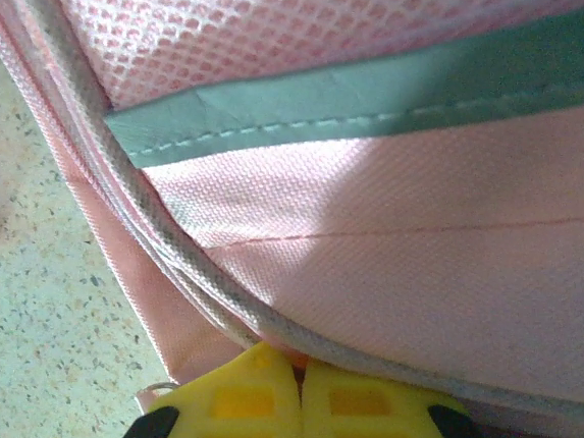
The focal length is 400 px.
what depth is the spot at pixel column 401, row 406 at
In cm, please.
The depth is 6.3 centimeters.

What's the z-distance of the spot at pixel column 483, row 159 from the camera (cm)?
Depth: 4.8 centimeters.

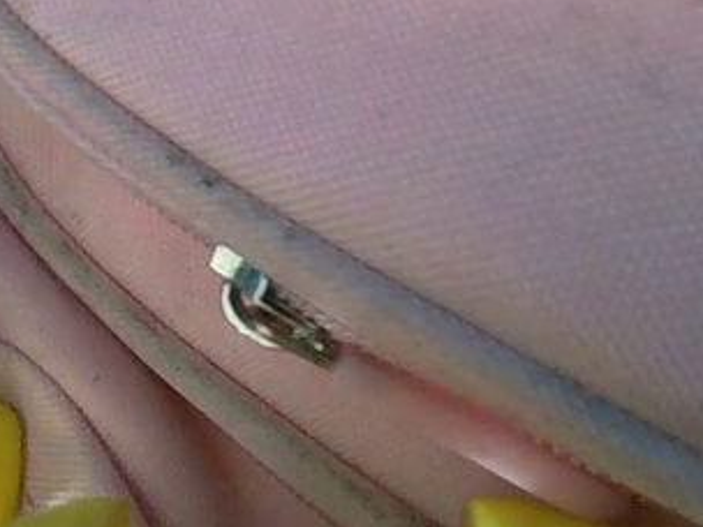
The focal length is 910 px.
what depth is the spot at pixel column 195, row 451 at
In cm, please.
The depth is 10.2 centimeters.

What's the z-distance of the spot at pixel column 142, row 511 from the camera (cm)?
Depth: 10.3 centimeters.

